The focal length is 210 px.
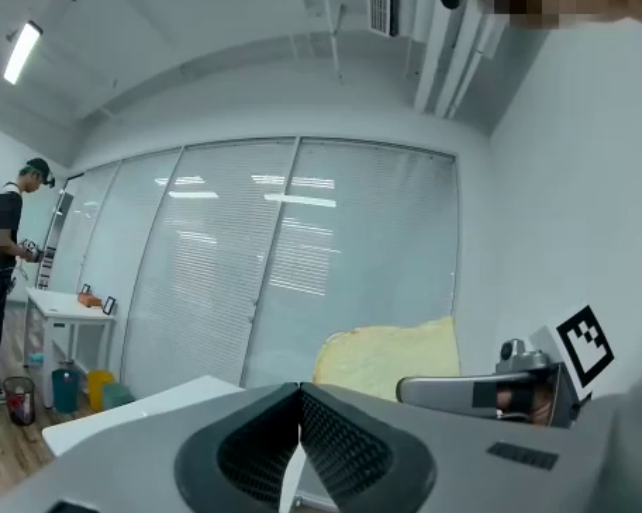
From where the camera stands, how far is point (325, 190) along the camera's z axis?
1317 millimetres

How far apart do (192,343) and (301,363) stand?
73.1 centimetres

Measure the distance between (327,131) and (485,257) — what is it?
4.241 ft

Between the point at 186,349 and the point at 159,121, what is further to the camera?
the point at 159,121

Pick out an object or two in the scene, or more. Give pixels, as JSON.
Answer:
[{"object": "bread", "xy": [385, 359]}]

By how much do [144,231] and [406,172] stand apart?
200.9 cm

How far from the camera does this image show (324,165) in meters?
1.367

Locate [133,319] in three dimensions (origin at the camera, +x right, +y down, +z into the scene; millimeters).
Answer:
(-1446, 466, 1227)

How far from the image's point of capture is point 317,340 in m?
1.095

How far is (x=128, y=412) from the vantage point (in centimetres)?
40.6

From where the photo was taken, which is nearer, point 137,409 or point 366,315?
point 137,409

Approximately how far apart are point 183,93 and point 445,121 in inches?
104.12

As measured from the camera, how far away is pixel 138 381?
43.30 inches

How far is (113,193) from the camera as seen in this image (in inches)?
63.85

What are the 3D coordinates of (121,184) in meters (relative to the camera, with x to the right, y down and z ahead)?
(-2.031, -0.813, 1.627)

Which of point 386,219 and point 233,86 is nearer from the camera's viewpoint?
point 386,219

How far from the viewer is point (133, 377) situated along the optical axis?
1.111 m

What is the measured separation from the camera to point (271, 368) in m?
1.074
